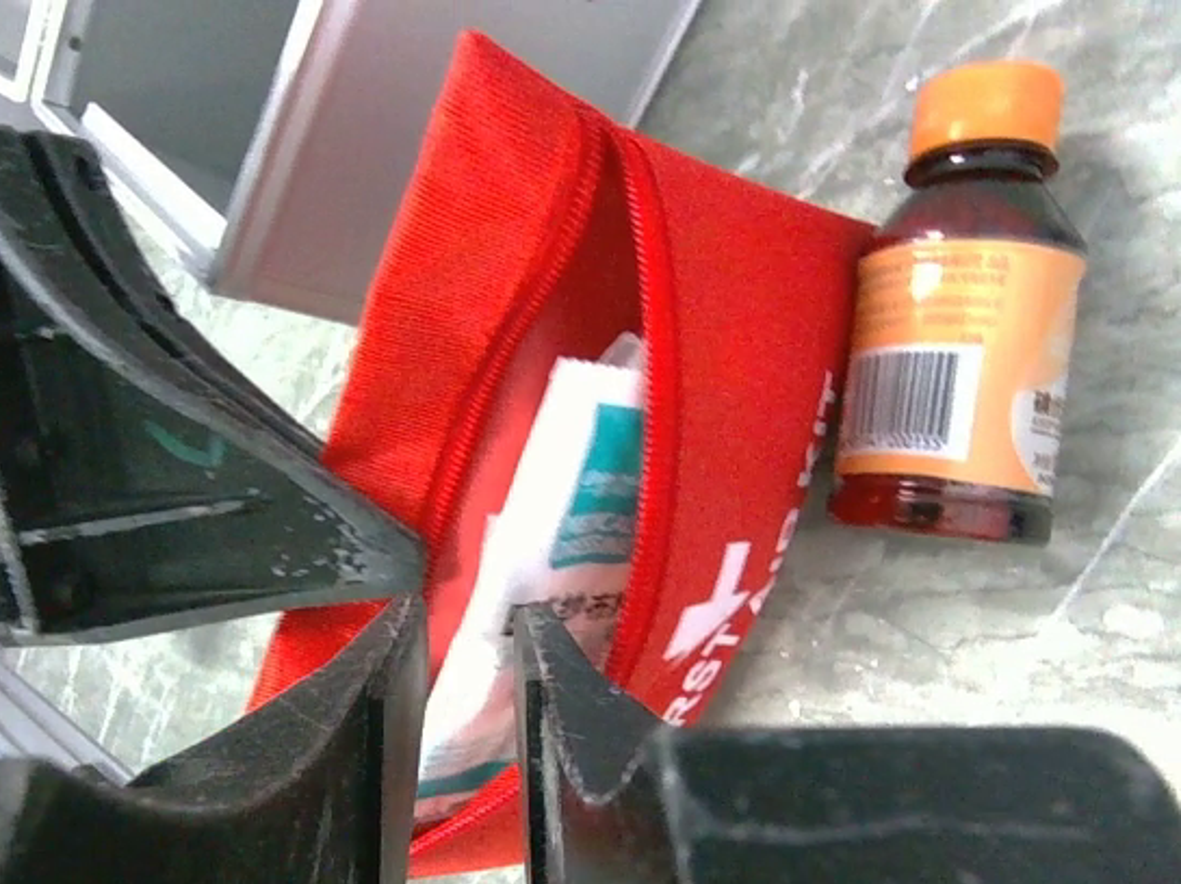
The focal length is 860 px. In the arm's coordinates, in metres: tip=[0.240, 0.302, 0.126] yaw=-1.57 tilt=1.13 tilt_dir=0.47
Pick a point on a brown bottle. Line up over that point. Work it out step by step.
Brown bottle: at (971, 271)
Going straight down, the gripper lands at: (741, 596)
Gap right in the image ≈ 0.060 m
Gap up in the image ≈ 0.066 m
Image right, in the arm's axes = (cos(yaw), sin(yaw)) = (cos(-1.57), sin(-1.57)) = (0.001, -1.000)
Image up, in the arm's axes = (-sin(yaw), cos(yaw)) = (1.000, 0.001)
Move = gap right × image right + gap up × image up = 0.060 × (0.001, -1.000) + 0.066 × (1.000, 0.001) = (0.066, -0.060) m
New position = tip + move = (0.240, 0.302) + (0.066, -0.060) = (0.306, 0.242) m
Distance to move = √(0.066² + (-0.060)²) = 0.089 m
Already lined up (within 0.02 m)? 0.089 ≥ 0.02, so no
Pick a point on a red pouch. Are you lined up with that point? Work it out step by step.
Red pouch: at (557, 232)
Going straight down, the gripper lands at: (741, 596)
Gap right in the image ≈ 0.013 m, ignoring height (the point only appears left of the landing spot because of the viewpoint)
Gap up in the image ≈ 0.065 m
Image right, in the arm's axes = (cos(yaw), sin(yaw)) = (cos(-1.57), sin(-1.57)) = (0.001, -1.000)
Image up, in the arm's axes = (-sin(yaw), cos(yaw)) = (1.000, 0.001)
Move = gap right × image right + gap up × image up = 0.013 × (0.001, -1.000) + 0.065 × (1.000, 0.001) = (0.065, -0.013) m
New position = tip + move = (0.240, 0.302) + (0.065, -0.013) = (0.305, 0.289) m
Distance to move = √(0.065² + (-0.013)²) = 0.066 m
Lined up (within 0.02 m)? 0.066 ≥ 0.02, so no
